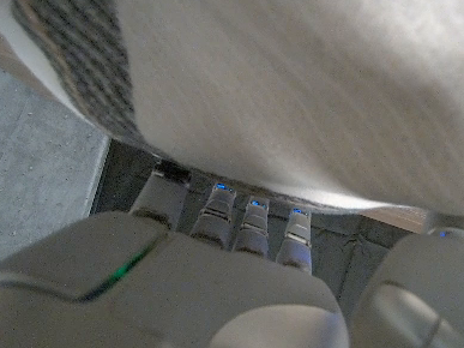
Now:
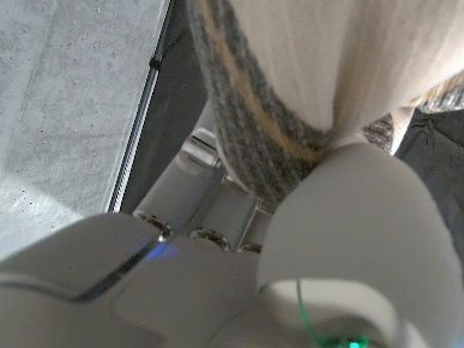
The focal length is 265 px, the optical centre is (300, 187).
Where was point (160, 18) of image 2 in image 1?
[91, 191]
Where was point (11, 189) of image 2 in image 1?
out of view
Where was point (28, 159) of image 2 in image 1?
out of view
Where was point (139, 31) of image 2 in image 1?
[68, 212]
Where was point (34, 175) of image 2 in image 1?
out of view
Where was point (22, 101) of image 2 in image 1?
out of view
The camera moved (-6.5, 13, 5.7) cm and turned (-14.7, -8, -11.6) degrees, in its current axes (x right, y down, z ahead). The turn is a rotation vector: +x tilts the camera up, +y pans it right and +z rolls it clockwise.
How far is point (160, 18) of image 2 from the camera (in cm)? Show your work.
Same point in image 1: (91, 191)
Lens distortion: small, but non-square pixels can throw off triangulation
Estimated depth ≈ 71.1 cm
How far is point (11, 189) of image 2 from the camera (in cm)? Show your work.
Same point in image 1: out of view, so can't triangulate
Estimated depth ≈ 51.9 cm
